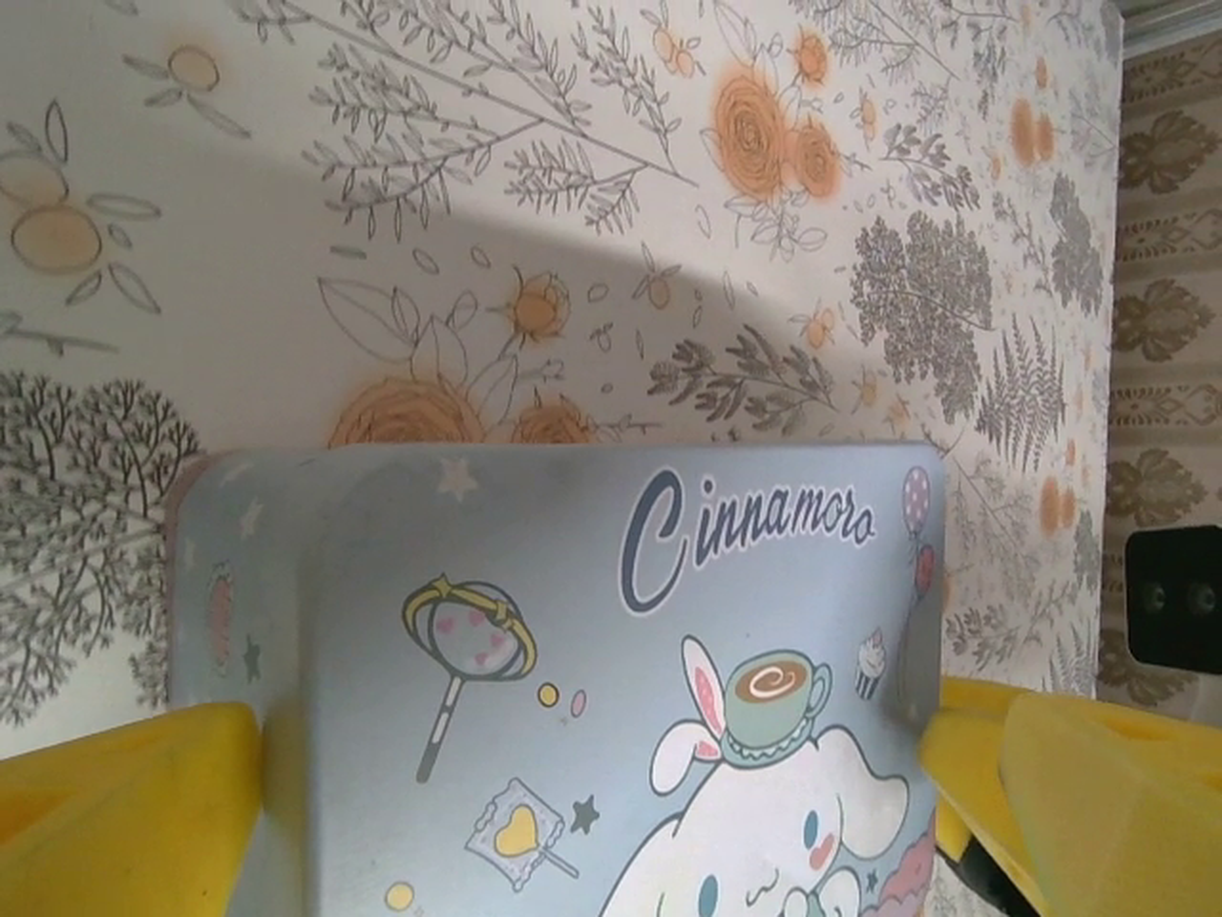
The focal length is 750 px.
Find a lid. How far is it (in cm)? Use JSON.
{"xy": [575, 575], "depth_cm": 11.1}
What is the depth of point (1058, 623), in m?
0.51
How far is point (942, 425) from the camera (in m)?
0.38
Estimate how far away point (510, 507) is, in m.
0.10
